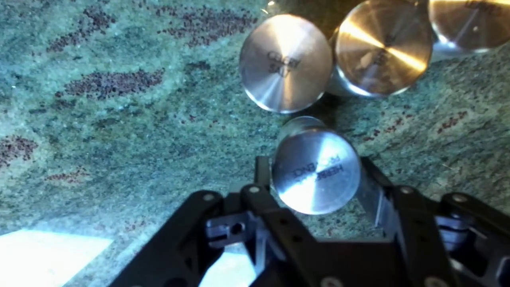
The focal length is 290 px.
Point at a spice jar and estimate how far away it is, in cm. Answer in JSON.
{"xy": [318, 185], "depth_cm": 15.5}
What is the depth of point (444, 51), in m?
0.137
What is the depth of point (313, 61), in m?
0.138
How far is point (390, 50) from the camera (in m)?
0.132
